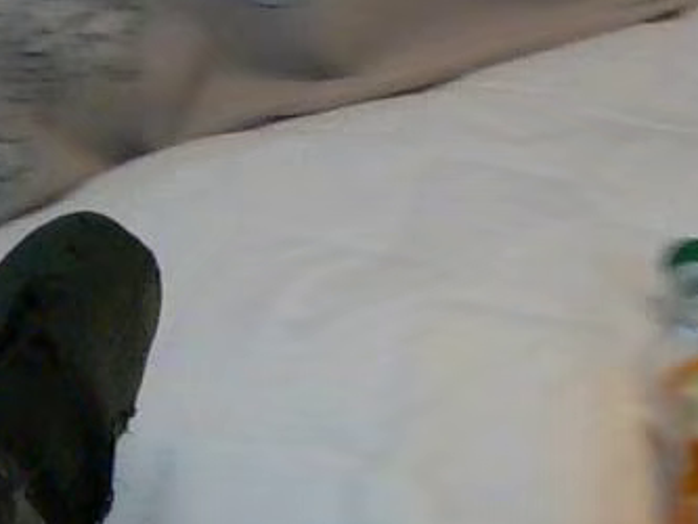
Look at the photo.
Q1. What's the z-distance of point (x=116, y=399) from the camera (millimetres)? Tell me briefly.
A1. Looks like 89 millimetres.

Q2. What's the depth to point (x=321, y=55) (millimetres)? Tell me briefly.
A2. It's roughly 565 millimetres from the lens.

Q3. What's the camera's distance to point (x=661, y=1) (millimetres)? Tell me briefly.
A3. The depth is 715 millimetres.

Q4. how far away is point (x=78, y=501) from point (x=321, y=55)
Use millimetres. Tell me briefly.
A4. Roughly 513 millimetres.

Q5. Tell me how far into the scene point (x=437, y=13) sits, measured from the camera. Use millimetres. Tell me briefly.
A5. Roughly 610 millimetres from the viewpoint.

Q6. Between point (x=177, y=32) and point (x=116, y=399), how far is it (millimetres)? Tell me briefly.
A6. They're about 451 millimetres apart.

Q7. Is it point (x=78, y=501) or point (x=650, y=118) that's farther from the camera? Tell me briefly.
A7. Farther: point (x=650, y=118)

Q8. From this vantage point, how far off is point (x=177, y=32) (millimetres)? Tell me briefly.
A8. It's roughly 505 millimetres from the lens.

